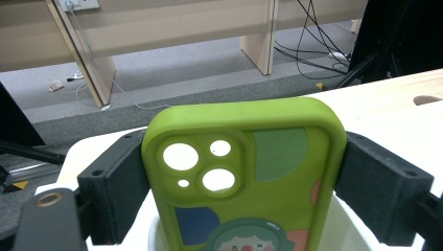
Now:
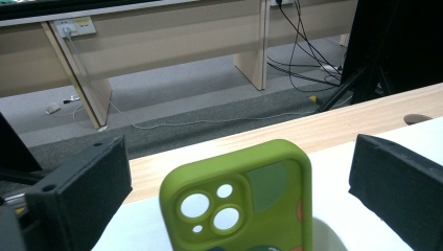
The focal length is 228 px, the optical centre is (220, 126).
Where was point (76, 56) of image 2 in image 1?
[79, 32]
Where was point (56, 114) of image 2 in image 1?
[60, 92]
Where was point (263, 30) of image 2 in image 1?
[272, 12]
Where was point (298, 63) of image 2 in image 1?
[306, 49]
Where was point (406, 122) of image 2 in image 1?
[416, 103]
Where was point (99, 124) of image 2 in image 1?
[102, 103]
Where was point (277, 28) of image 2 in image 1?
[286, 10]
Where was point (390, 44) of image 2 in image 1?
[404, 30]
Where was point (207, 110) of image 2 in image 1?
[211, 93]
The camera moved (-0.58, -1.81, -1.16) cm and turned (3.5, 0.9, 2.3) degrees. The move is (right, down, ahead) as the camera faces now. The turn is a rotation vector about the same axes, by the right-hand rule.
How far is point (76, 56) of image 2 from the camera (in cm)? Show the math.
In image 1: (79, 32)
Lens distortion: small
Corrected for the turn = (79, 32) rotated by (-3.5, -0.9, -2.3) degrees = (74, 53)
Disparity in y = 53 - 56 = -3 px, too small to triangulate
Depth by eye ≈ 130.4 cm
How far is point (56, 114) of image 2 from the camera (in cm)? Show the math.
In image 1: (60, 92)
Lens distortion: small
Corrected for the turn = (60, 92) rotated by (-3.5, -0.9, -2.3) degrees = (55, 112)
Disparity in y = 112 - 114 = -2 px, too small to triangulate
Depth by eye ≈ 175.3 cm
